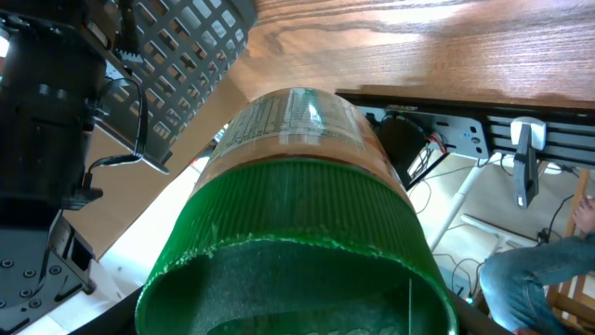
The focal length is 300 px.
pixel column 15, row 225 depth (from camera) (meters): 0.18
measured depth of pixel column 547, row 211 (meters): 1.48
pixel column 66, row 33 camera depth (meters): 0.19
